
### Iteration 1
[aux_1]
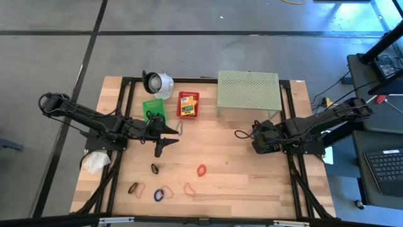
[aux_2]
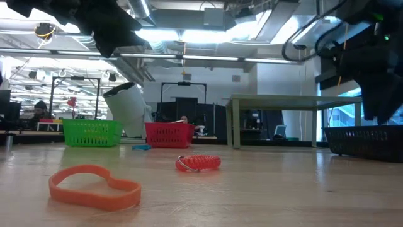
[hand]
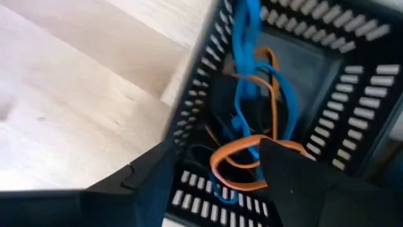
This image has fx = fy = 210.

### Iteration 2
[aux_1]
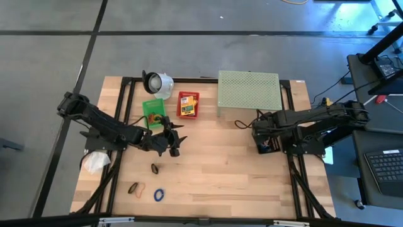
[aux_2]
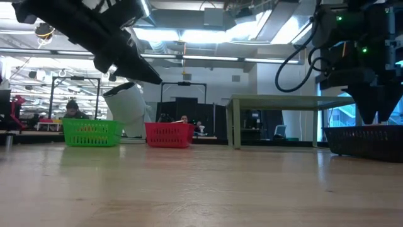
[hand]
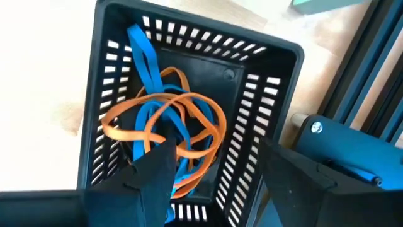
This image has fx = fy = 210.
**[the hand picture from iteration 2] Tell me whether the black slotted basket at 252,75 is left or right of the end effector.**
right

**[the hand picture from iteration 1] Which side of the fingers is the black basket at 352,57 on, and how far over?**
right: 0.096 m

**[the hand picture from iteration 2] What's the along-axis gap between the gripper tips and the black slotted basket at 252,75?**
approximately 0.061 m

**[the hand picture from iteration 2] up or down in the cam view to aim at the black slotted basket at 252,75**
up

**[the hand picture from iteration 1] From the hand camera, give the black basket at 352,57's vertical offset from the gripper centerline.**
up: 0.042 m

